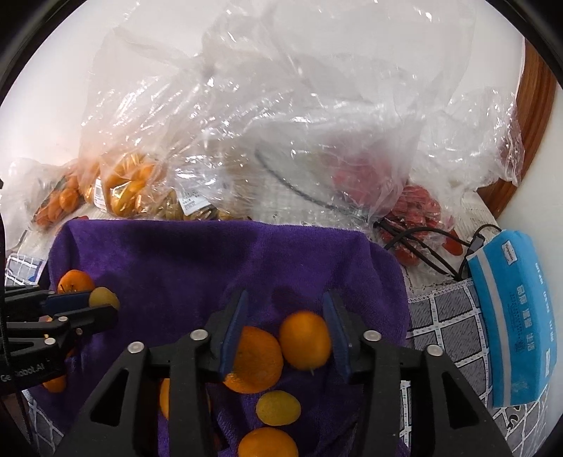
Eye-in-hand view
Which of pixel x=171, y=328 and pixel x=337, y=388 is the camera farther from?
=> pixel x=171, y=328
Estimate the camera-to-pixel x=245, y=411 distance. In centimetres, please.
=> 10.2 cm
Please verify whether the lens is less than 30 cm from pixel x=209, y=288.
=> yes
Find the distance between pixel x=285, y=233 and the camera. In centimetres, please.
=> 14.9 cm
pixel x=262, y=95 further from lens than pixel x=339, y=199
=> no
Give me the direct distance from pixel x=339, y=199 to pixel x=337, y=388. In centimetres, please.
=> 13.8 cm
